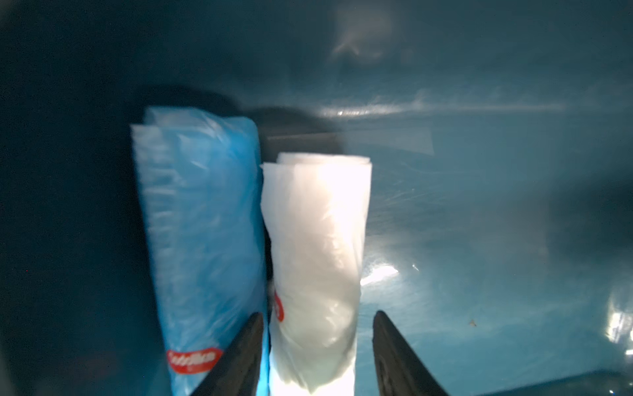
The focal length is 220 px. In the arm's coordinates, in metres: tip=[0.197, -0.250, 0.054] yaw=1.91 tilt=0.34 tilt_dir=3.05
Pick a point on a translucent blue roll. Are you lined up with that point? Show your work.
Translucent blue roll: pixel (201, 223)
Spot straight below the gripper: (316, 322)
Offset right in the picture ≈ -0.038 m
Offset up in the picture ≈ 0.046 m
Picture right, in the arm's axes = (cos(yaw), sin(yaw)) = (cos(1.91), sin(1.91)) = (-0.333, 0.943)
Picture up, in the arm's axes = (-sin(yaw), cos(yaw)) = (-0.943, -0.333)
Move = offset right * picture right + offset up * picture up = -0.038 * (-0.333, 0.943) + 0.046 * (-0.943, -0.333) = (-0.031, -0.051) m
Goal = tip + move = (0.197, -0.250) + (-0.031, -0.051) = (0.166, -0.301) m
Length of the move = sqrt((-0.031)^2 + (-0.051)^2) = 0.060 m
Lined up (within 0.02 m)? 0.060 >= 0.02, so no
